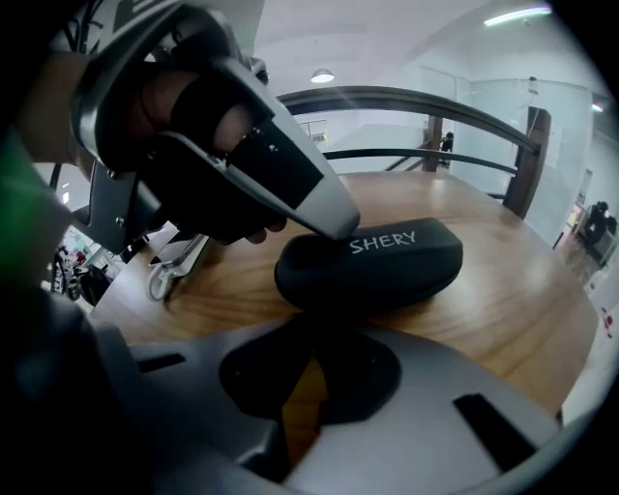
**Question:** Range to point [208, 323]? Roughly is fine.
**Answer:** 0.11 m.

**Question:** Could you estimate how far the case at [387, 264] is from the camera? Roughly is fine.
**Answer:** 0.08 m.

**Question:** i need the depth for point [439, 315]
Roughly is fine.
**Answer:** 0.09 m.

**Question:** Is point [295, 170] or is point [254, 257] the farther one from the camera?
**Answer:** Point [254, 257].

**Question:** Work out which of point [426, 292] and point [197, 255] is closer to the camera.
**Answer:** Point [426, 292].

